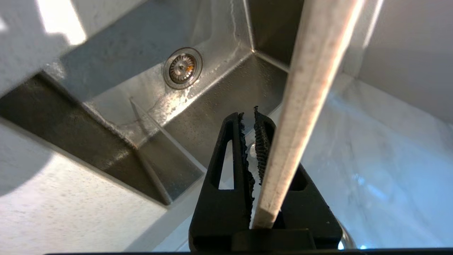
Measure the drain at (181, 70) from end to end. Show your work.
Actual size ≈ 11.5 cm
Endpoints: (173, 88), (192, 48)
Size in the image = √((192 − 173)² + (88 − 48)²) = 44 px
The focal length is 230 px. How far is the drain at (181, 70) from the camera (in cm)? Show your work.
Distance from the camera = focal length × actual size / size in the image = 230 × 11.5 / 44 = 60.1 cm
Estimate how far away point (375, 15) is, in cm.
55.6
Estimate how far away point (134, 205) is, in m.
0.428
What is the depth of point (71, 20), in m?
0.193
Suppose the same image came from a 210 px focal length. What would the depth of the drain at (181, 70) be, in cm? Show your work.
Distance from the camera = focal length × actual size / size in the image = 210 × 11.5 / 44 = 54.9 cm
